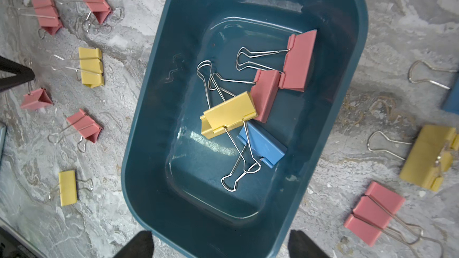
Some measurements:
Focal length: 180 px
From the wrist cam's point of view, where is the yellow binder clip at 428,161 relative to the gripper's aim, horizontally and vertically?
18 cm to the right, then 0 cm up.
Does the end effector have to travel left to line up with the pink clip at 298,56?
No.
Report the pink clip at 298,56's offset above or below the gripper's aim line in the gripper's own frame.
8 cm up.
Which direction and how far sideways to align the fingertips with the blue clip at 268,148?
5 cm to the right.
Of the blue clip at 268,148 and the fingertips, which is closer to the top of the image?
The blue clip at 268,148.
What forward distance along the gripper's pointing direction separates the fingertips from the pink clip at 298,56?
Around 13 cm.
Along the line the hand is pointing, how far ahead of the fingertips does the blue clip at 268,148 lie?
Around 10 cm.
